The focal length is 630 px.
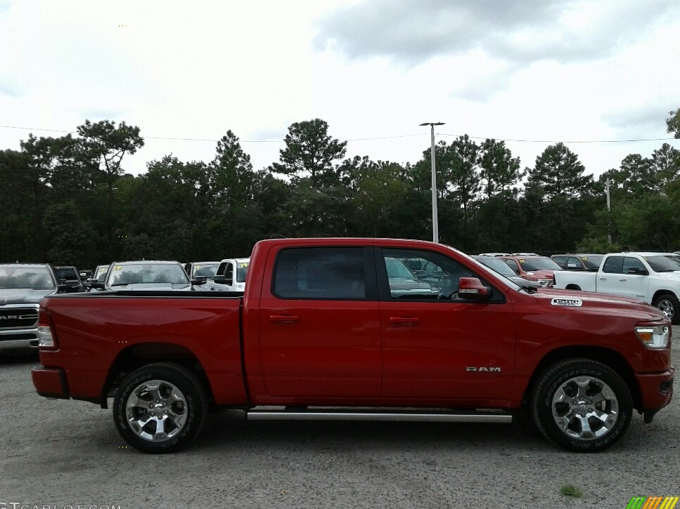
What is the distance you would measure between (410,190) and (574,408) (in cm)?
6473

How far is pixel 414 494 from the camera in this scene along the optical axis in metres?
4.53

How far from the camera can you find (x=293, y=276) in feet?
18.5

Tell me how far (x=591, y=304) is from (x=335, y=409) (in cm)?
241

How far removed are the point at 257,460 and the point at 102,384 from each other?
156 centimetres

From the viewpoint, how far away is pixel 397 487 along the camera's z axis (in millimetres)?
4670

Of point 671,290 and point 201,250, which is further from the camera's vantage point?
point 201,250

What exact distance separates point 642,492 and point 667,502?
198 mm

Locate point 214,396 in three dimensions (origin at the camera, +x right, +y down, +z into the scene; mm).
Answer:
(-1105, 1254, 5565)

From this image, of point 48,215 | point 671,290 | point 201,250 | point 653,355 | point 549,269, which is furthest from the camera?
point 201,250

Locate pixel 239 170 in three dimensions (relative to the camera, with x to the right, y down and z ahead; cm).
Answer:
(-1121, -933, 7049)

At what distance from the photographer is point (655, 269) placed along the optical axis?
48.9ft

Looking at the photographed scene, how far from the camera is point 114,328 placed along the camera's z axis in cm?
554

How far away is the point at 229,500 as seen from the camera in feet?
14.6

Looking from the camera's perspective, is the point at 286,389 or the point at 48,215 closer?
the point at 286,389

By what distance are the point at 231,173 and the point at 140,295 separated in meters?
64.7

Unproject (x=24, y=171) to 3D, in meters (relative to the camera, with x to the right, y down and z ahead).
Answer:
(-27.33, -7.20, 54.80)

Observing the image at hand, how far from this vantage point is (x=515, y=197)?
71.0 m

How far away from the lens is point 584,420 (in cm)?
538

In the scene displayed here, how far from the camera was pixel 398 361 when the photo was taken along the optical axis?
5.41 meters

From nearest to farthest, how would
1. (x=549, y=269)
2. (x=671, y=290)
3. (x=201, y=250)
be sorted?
(x=671, y=290) → (x=549, y=269) → (x=201, y=250)

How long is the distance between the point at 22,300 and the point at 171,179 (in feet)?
179
